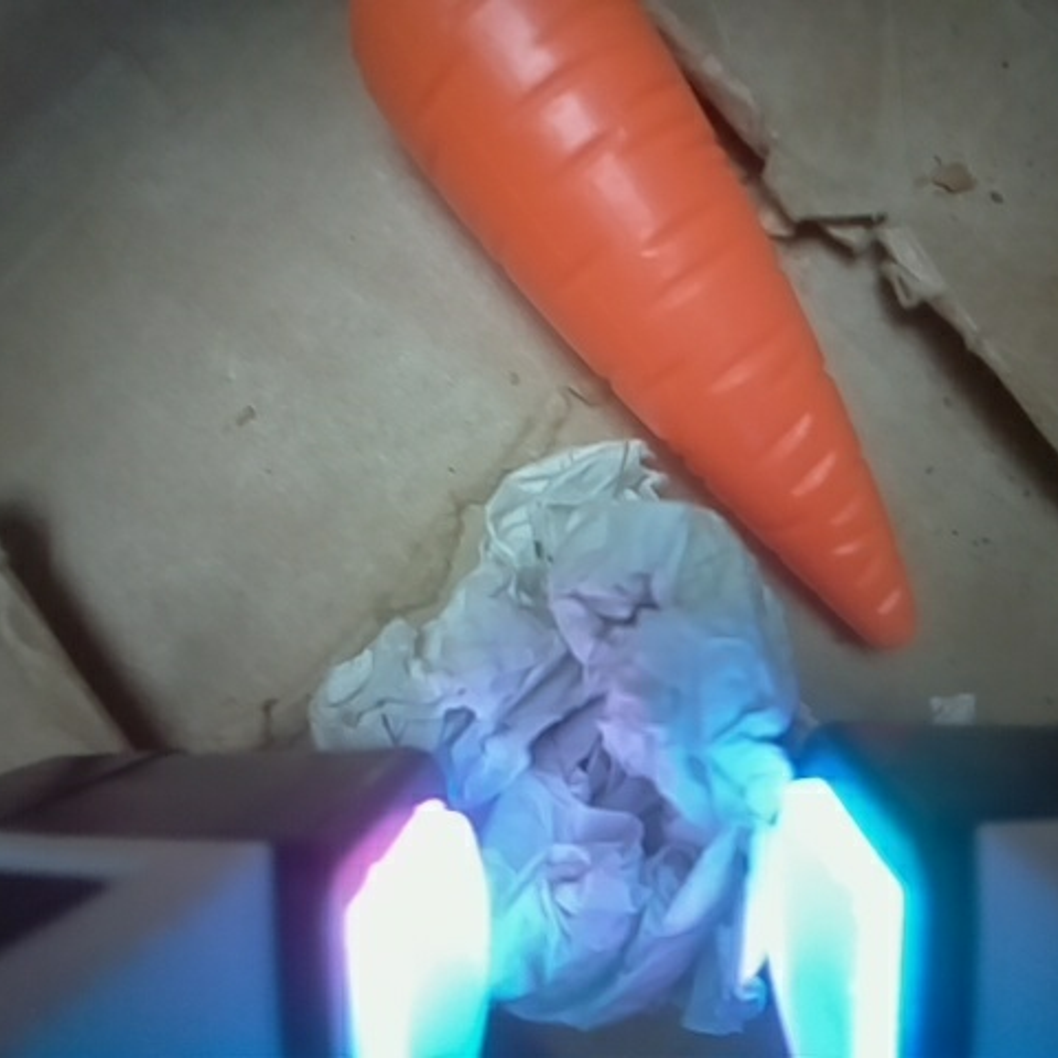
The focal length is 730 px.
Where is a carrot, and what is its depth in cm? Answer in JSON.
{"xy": [646, 287], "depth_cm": 7.0}
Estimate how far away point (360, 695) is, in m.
0.08
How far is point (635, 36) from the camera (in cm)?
6.9
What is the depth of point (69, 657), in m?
0.08
